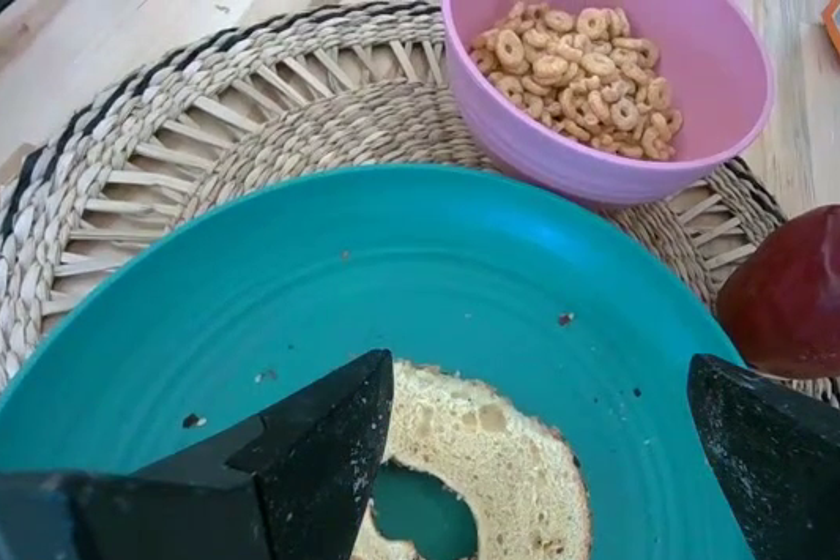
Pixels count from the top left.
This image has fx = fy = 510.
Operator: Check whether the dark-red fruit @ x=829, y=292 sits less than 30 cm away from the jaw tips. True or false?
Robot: True.
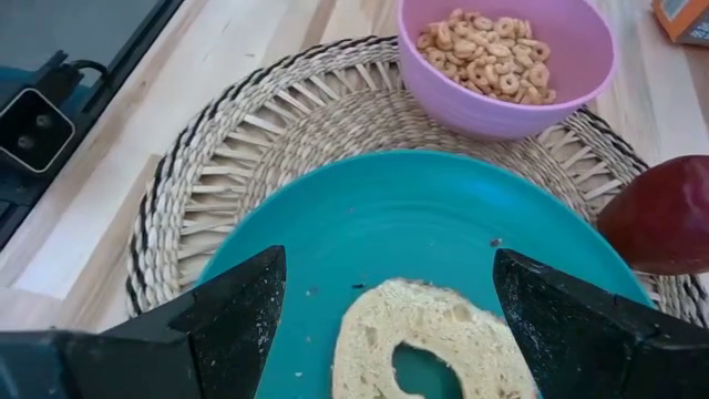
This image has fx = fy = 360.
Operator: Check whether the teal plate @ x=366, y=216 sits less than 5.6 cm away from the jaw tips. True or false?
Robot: False.
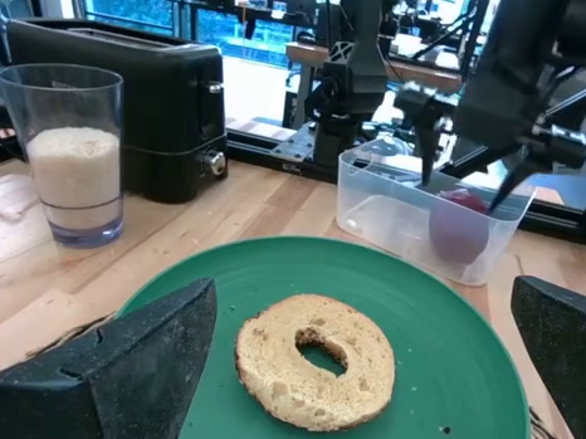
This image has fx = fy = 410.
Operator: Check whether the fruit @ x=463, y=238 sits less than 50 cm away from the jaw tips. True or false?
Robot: True.
